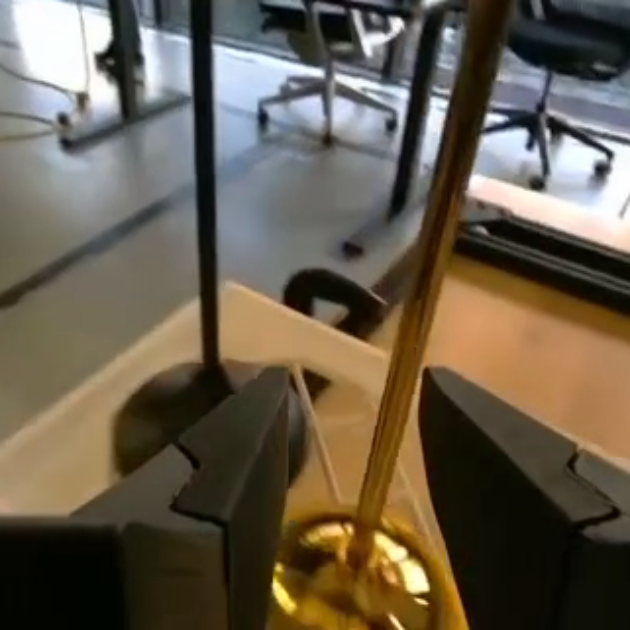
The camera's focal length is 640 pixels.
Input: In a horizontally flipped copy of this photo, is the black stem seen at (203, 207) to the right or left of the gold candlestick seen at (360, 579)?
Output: Right
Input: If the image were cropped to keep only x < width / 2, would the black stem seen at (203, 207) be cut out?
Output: No
